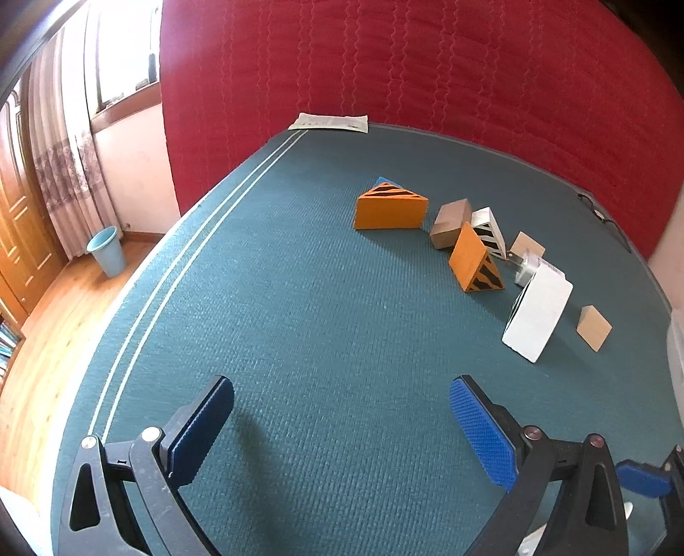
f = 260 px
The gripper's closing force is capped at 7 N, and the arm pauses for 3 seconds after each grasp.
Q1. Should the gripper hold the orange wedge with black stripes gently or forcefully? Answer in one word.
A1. Gently

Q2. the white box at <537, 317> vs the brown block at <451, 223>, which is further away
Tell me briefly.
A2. My answer is the brown block.

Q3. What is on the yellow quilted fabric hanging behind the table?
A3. The quilted fabric behind the table is red, not yellow, and it shows only wavy stitched lines.

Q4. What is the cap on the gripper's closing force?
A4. 7 N

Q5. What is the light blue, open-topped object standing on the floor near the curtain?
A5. It is a small bin.

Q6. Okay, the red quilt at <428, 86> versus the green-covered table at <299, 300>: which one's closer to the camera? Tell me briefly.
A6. I'd say the green-covered table.

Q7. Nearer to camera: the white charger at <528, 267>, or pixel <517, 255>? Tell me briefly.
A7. The white charger at <528, 267> is the nearer one.

